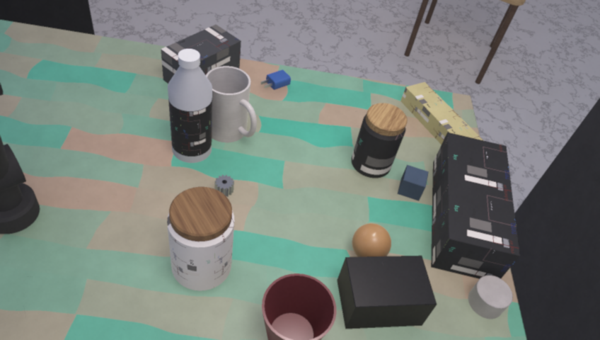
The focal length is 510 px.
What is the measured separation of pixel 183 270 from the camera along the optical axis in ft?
2.123

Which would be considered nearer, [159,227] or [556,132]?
[159,227]

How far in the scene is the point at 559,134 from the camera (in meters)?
2.351

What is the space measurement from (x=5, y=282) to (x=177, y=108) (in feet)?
1.056

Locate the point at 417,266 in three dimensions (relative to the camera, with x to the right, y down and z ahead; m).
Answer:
(0.157, 0.129, 0.681)

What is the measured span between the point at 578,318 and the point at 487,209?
451 millimetres

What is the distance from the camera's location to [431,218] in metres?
0.822

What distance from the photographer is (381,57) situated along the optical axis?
101.53 inches

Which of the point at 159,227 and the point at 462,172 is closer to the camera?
the point at 159,227

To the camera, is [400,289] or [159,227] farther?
[159,227]

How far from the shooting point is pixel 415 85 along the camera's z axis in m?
0.994

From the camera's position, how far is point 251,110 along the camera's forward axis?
2.650 ft

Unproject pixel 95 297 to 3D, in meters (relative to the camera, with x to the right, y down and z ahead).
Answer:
(-0.265, 0.165, 0.657)

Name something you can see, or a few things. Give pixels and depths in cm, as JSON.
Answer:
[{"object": "box", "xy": [385, 292], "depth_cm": 64.8}, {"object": "mug", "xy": [231, 105], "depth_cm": 81.3}, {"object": "jar", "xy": [201, 237], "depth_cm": 59.2}]

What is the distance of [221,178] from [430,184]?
356mm

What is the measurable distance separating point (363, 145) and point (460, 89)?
1833mm

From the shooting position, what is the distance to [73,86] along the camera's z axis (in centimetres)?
91.7

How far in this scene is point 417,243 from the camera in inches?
30.91
